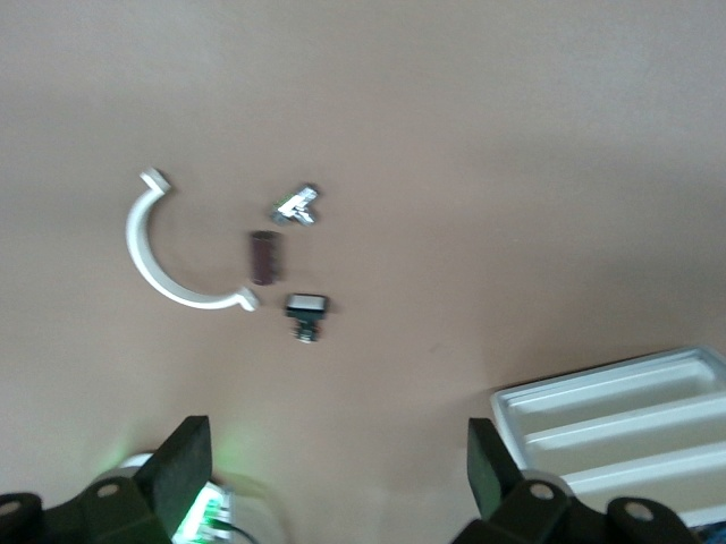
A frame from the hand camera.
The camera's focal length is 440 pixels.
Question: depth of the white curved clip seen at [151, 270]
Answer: Estimated at 21.3 in.

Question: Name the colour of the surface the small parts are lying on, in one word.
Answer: Beige

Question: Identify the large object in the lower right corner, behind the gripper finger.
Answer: It is a pale tray divided into long compartments.

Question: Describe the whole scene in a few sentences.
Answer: Several small parts, including a white curved piece, a dark brown piece, a shiny metallic piece and a black piece with a pale top, lie on a plain beige surface. A pale tray with long compartments sits at the lower right. Black gripper fingers reach in from the bottom, and a green glow shows near the left one.

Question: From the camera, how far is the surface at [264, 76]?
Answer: I'd say 18.2 in.

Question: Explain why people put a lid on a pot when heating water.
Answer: A lid keeps heat and steam in, so the water boils faster.

